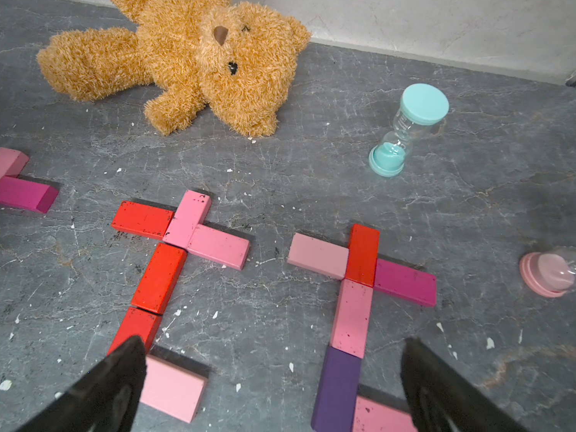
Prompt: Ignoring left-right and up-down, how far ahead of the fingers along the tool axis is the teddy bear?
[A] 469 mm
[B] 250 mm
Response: B

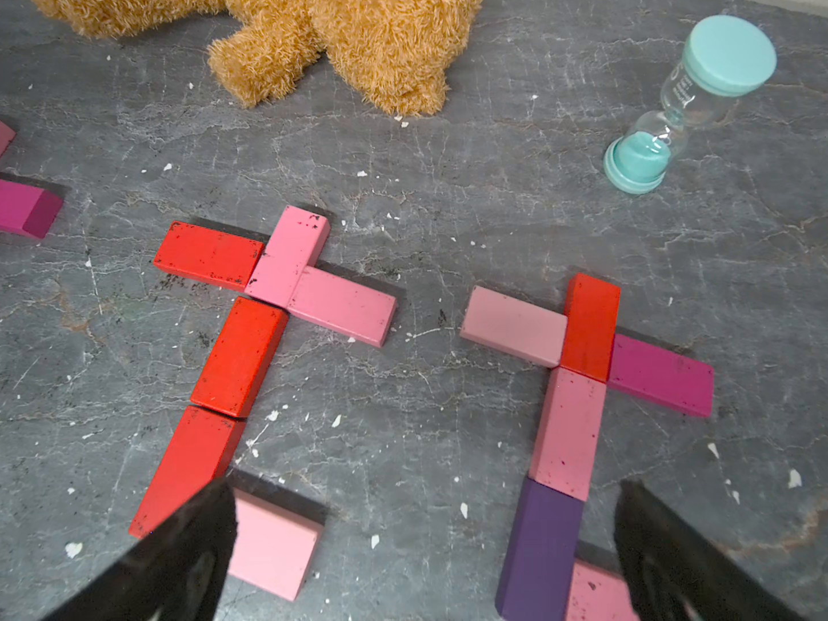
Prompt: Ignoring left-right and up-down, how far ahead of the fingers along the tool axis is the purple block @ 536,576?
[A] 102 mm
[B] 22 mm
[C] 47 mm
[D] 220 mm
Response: C

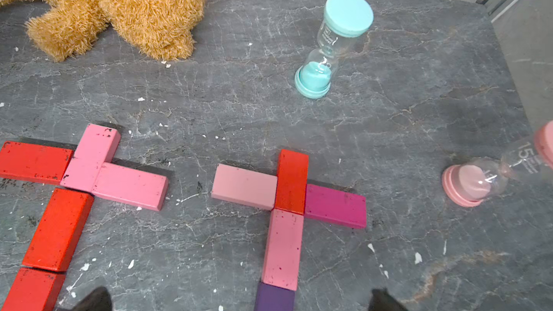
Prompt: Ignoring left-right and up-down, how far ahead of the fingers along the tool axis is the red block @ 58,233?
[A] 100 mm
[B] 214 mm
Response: A

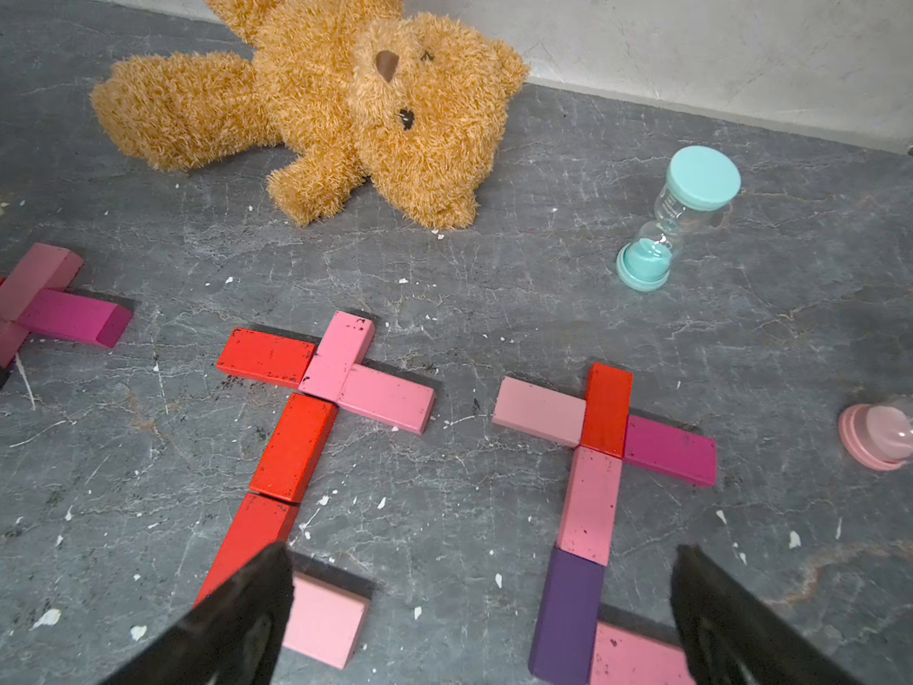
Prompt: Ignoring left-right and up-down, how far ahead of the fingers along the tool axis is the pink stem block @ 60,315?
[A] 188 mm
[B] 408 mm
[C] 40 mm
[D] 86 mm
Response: A

